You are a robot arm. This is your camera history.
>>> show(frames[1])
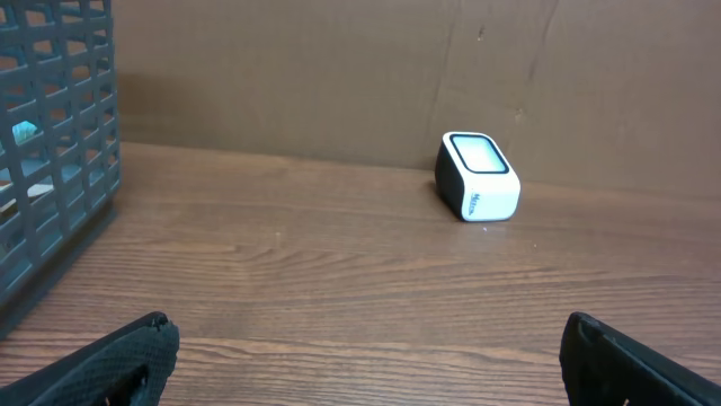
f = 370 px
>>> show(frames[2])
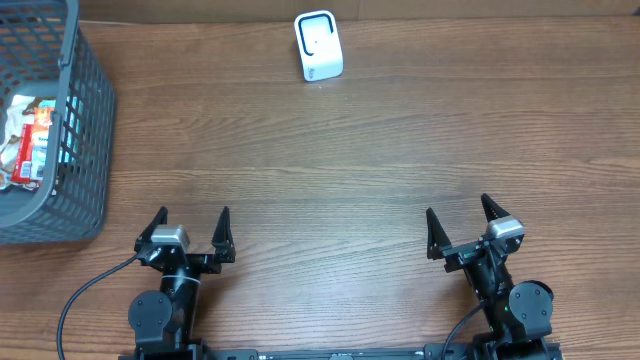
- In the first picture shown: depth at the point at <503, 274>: 41.3 cm
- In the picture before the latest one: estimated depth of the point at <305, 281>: 36.1 cm
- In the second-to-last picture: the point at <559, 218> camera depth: 55.3 cm
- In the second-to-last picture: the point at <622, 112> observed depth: 61.4 cm
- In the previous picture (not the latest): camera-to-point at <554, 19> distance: 54.0 cm
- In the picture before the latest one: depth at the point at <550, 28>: 54.6 cm
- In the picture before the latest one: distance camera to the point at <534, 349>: 32.2 cm
